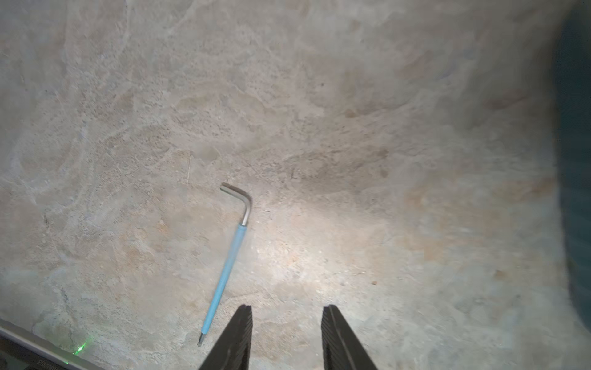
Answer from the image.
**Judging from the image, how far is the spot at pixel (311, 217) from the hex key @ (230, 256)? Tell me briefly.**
Roughly 76 mm in a straight line.

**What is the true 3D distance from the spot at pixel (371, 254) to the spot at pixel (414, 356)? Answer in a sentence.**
I get 93 mm.

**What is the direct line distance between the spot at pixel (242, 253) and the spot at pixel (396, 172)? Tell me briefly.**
roughly 134 mm

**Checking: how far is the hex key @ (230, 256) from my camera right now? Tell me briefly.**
Approximately 175 mm.

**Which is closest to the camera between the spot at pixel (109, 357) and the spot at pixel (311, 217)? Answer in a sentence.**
The spot at pixel (311, 217) sits closer.

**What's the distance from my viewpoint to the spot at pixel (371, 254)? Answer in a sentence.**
That's 161 mm.

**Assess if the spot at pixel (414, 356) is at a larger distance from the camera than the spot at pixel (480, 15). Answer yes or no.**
yes

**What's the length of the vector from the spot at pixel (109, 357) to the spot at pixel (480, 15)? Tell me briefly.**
Roughly 416 mm in a straight line.

